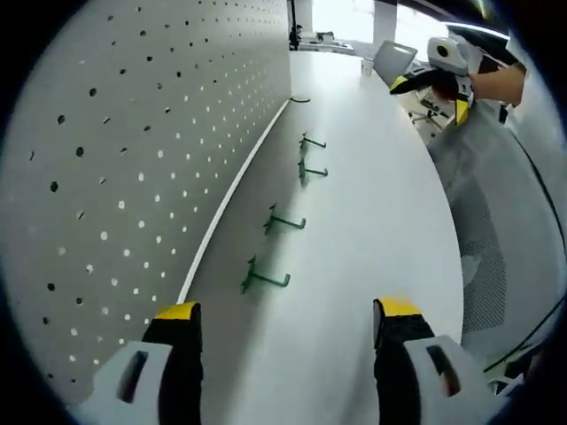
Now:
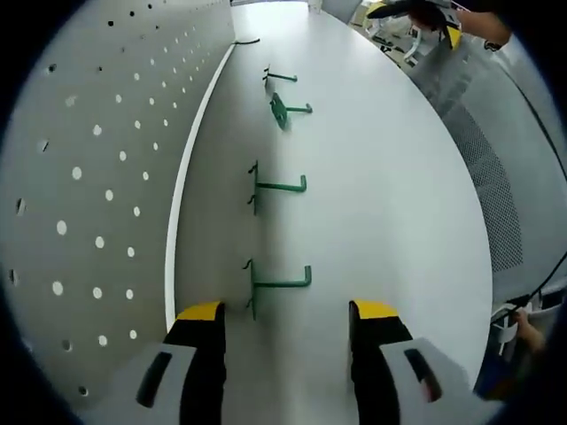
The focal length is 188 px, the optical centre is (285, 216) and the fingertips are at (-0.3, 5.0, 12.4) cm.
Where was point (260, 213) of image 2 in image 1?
[269, 235]
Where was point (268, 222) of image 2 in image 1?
[273, 241]
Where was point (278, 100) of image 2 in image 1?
[303, 163]
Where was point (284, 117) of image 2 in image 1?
[303, 177]
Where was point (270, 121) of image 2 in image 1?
[295, 177]
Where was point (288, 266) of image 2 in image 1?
[276, 270]
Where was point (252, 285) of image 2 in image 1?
[249, 273]
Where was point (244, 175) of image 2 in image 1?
[265, 209]
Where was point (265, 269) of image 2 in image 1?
[261, 267]
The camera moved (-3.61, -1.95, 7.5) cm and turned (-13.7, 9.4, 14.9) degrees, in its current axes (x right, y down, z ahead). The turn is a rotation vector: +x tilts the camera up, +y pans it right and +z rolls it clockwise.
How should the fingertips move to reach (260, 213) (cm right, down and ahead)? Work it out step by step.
Same point in image 1: (269, 235)
Lens distortion: small
Without the rotation = (269, 235) rotated by (13.7, -9.4, -14.9) degrees = (237, 198)
Parallax in x = 237 - 260 = -23 px
Pixels from centre = 237 - 285 = -48 px
Depth = (focal length * move right - pixels from centre * move ahead) / parallax = (188 * (-3.61) - (-48) * 7.5) / (-23) = (-678.68 - (-360)) / (-23) = -318.68 / (-23) = 13.9 cm
Right of the camera = (x - centre x) * depth / focal length = (260 - 285) * 13.9 / 188 = -1.8 cm
Down from the camera = (y - centre y) * depth / focal length = (213 - 216) * 13.9 / 188 = -0.2 cm
From the fingertips = (right, down, depth) - fingertips = (-1.8, -0.2, 13.9) - (-0.3, 5.0, 12.4) = (-1.5, -5.2, 1.5) cm
Between the fingers? no
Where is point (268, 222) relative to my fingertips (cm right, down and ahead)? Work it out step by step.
Same point in image 1: (273, 241)
Lens distortion: small
Without the rotation = (273, 241) rotated by (13.7, -9.4, -14.9) degrees = (243, 203)
Parallax in x = 243 - 268 = -25 px
Pixels from centre = 243 - 285 = -42 px
Depth = (focal length * move right - pixels from centre * move ahead) / parallax = (188 * (-3.61) - (-42) * 7.5) / (-25) = (-678.68 - (-315)) / (-25) = -363.68 / (-25) = 14.5 cm
Right of the camera = (x - centre x) * depth / focal length = (268 - 285) * 14.5 / 188 = -1.3 cm
Down from the camera = (y - centre y) * depth / focal length = (222 - 216) * 14.5 / 188 = 0.5 cm
From the fingertips = (right, down, depth) - fingertips = (-1.3, 0.5, 14.5) - (-0.3, 5.0, 12.4) = (-1.0, -4.5, 2.1) cm
Between the fingers? no
